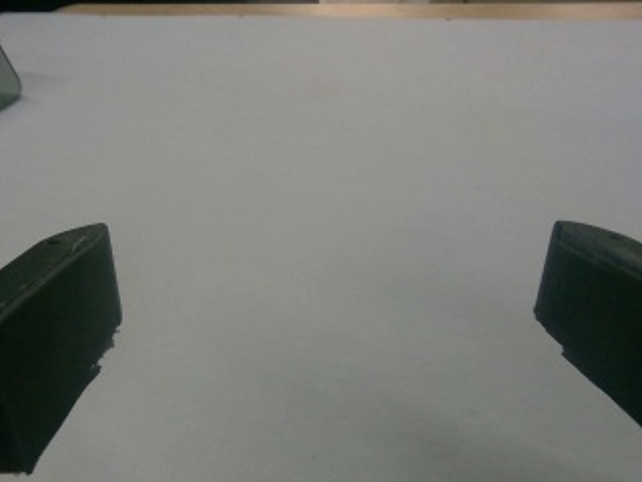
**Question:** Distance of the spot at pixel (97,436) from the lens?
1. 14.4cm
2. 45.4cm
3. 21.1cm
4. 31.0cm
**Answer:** 1

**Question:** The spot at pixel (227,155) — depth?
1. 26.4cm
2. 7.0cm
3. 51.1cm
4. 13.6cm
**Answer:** 1

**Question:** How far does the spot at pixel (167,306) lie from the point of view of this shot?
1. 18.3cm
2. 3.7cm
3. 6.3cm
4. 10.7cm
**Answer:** 1

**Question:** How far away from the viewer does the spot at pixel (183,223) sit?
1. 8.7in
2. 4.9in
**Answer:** 1

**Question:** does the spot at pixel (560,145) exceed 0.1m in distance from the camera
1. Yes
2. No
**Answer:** 1

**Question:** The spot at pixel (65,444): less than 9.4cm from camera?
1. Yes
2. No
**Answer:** 2

